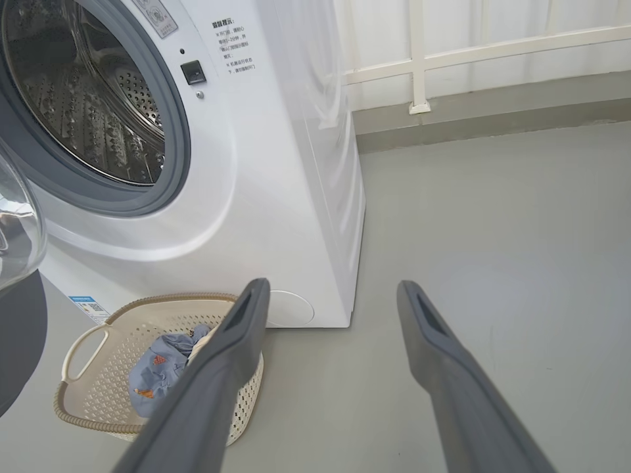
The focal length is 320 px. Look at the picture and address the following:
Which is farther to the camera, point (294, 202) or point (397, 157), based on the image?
point (397, 157)

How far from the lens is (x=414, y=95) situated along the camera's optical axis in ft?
3.470

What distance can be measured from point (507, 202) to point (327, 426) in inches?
24.36

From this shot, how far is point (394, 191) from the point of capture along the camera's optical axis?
896 millimetres

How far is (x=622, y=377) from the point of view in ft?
1.335

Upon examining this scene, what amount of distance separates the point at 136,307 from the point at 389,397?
0.456 metres

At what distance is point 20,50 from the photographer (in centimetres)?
45.2

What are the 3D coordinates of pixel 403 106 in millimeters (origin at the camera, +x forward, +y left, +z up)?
(1143, -311, 461)

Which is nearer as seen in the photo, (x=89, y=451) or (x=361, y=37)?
(x=89, y=451)

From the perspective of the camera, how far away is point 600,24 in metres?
0.851

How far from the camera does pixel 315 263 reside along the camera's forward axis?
18.49 inches

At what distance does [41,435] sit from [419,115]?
1.234m

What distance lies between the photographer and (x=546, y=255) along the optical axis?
23.48 inches

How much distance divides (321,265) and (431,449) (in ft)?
0.900

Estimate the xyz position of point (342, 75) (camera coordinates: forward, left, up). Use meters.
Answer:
(0.624, -0.052, 0.311)

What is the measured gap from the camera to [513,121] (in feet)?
3.130

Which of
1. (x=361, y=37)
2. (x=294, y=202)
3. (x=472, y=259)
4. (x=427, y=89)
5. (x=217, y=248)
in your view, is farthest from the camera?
(x=427, y=89)

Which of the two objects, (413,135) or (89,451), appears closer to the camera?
(89,451)

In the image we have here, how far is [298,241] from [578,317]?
0.450 meters

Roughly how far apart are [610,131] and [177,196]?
44.05 inches

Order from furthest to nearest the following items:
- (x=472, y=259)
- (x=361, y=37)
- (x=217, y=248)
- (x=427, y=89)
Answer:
1. (x=427, y=89)
2. (x=361, y=37)
3. (x=472, y=259)
4. (x=217, y=248)

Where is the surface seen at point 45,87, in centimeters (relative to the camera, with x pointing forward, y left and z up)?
(50.5, 42.7, 23.7)

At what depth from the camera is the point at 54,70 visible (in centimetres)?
52.0
